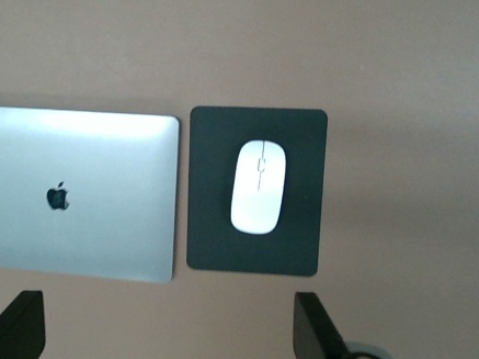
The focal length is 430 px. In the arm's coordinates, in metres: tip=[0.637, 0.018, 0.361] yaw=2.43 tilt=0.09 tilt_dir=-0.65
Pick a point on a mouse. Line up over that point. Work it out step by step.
Mouse: at (259, 181)
Spot straight below the gripper: (215, 175)
Offset right in the picture ≈ 0.053 m
Offset up in the picture ≈ -0.005 m
Picture right, in the arm's axes = (cos(yaw), sin(yaw)) = (cos(2.43), sin(2.43)) = (-0.757, 0.653)
Picture up, in the arm's axes = (-sin(yaw), cos(yaw)) = (-0.653, -0.757)
Move = offset right × picture right + offset up × picture up = 0.053 × (-0.757, 0.653) + (-0.005) × (-0.653, -0.757) = (-0.037, 0.038) m
New position = tip + move = (0.637, 0.018) + (-0.037, 0.038) = (0.600, 0.056) m
Length of the move = √((-0.037)² + 0.038²) = 0.053 m
Lined up before the move (within 0.02 m)? 0.053 ≥ 0.02, so no
